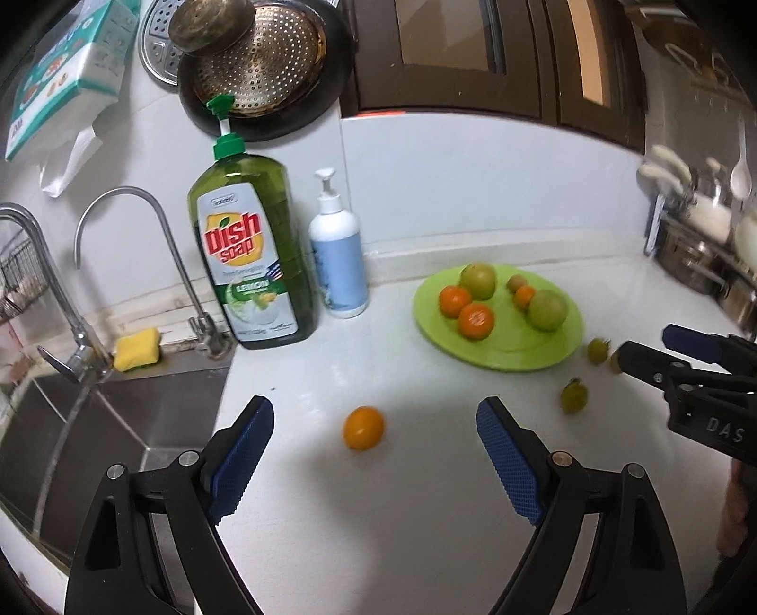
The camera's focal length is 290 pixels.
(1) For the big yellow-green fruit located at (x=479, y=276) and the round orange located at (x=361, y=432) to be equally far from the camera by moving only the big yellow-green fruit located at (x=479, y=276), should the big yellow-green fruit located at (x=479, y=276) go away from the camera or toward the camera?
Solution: toward the camera
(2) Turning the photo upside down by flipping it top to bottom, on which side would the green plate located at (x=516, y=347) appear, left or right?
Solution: right
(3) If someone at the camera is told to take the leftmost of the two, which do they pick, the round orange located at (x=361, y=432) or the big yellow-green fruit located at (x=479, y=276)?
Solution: the round orange
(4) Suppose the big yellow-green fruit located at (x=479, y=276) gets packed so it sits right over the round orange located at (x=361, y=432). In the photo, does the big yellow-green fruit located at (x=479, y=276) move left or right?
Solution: left
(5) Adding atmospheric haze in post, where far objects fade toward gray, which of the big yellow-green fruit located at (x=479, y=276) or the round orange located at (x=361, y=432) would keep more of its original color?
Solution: the round orange
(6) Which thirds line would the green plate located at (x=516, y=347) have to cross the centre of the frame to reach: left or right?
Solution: left
